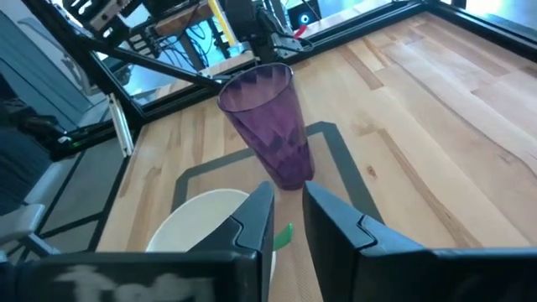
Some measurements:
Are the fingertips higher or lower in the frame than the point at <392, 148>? In the frame, the fingertips appear lower than the point at <392, 148>.
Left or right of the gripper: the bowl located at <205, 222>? Left, judging by the image.
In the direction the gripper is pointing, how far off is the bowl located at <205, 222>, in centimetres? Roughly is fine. Still 19 cm.
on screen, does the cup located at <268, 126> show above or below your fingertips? In the picture, the cup located at <268, 126> is above the fingertips.
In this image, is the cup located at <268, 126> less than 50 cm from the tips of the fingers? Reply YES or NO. YES.
